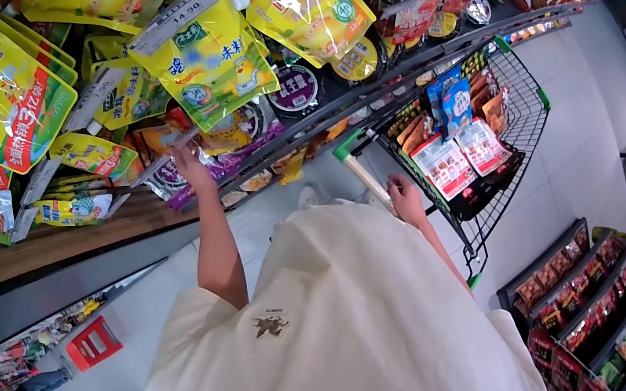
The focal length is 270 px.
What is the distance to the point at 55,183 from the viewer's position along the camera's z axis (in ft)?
1.144

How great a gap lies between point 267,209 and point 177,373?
1.619 meters

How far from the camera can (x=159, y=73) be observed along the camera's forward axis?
289 mm

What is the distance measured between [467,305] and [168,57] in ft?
1.480

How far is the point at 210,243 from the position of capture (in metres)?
0.507

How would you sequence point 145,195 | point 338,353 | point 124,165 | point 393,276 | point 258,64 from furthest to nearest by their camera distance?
point 145,195 → point 124,165 → point 258,64 → point 393,276 → point 338,353

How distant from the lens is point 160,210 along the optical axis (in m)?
0.916

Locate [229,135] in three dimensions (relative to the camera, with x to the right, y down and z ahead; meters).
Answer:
(-0.199, -0.148, 0.622)

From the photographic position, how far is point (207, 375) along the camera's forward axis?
0.174 meters

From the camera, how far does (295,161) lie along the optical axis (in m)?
1.383

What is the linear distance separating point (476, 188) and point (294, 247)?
0.791 m

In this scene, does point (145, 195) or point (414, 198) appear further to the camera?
point (145, 195)

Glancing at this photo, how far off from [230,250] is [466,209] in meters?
0.783

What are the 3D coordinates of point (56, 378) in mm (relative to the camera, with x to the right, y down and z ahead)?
(-5822, 3966, 2843)

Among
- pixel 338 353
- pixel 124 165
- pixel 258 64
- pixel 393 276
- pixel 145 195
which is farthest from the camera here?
pixel 145 195

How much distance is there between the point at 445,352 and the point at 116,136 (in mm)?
595

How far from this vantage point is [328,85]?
0.921 m

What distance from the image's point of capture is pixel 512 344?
0.715 ft

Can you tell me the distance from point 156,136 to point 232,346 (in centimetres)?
60.6

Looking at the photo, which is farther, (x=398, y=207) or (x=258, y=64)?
(x=398, y=207)

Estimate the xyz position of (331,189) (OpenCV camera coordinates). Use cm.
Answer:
(11.4, -3.6, 168.9)

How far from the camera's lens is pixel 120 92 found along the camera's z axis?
12.33 inches

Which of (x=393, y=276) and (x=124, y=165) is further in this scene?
(x=124, y=165)
